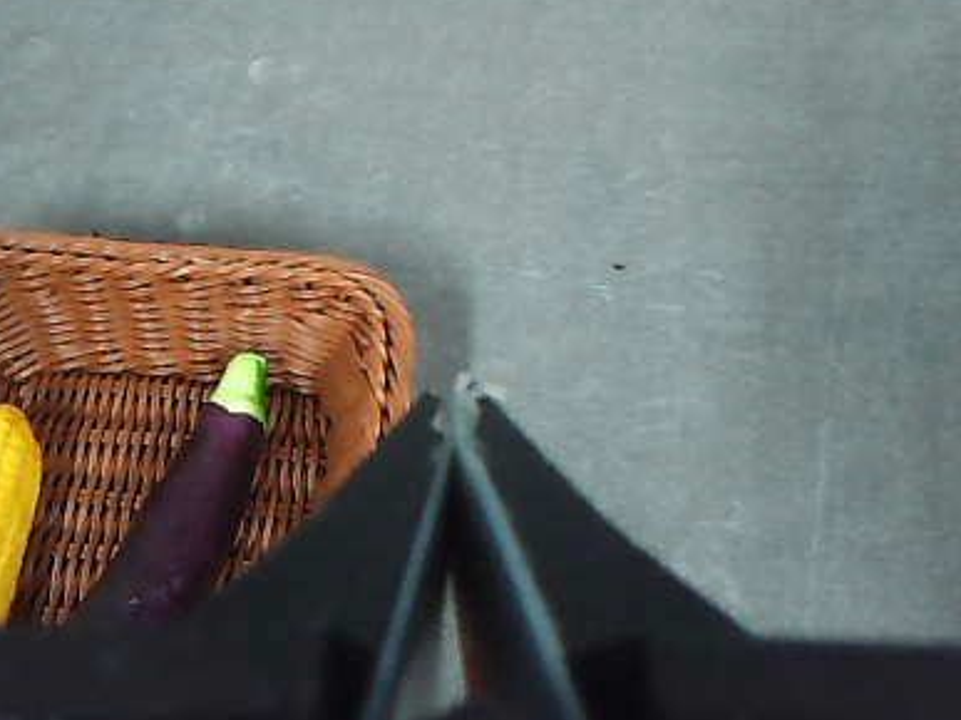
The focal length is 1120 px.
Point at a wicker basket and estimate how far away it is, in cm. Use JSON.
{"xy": [95, 333], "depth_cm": 41.7}
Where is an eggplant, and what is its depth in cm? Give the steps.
Position in the image: (167, 562)
Edge pixels: (158, 482), (234, 529)
Size in the image = sqrt((234 - 158)^2 + (529 - 482)^2) = 89 px
Physical size: about 3.1 cm
Distance = focal length * physical size / size in the image = 1120 * 3.1 / 89 = 39.0 cm
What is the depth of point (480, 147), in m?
0.503
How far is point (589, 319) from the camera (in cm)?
46.4
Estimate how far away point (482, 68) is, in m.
0.524
